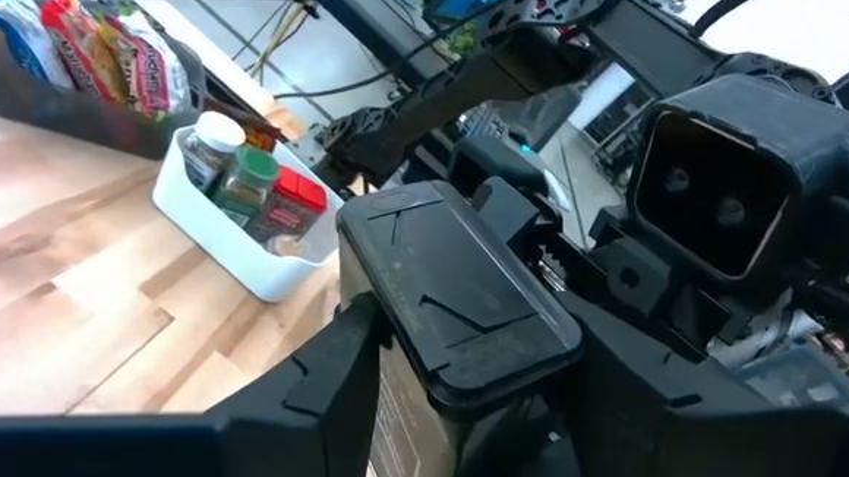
### If the photo were rotated 90 degrees clockwise, would the packet at (x=73, y=29) appear below or above the white-lidded jar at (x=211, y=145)?
Above.

### If the image were mirrored left-to-right, which side would the white-lidded jar be on relative to the packet at (x=73, y=29), right or left?
Left.

### To centre the red-lidded box at (x=294, y=204) by extending the frame, which side should I extend, left or right?
Left.

### If you slide a card upward over the picture from the bottom, which of the packet at (x=73, y=29) or the white-lidded jar disappears later?
The packet.

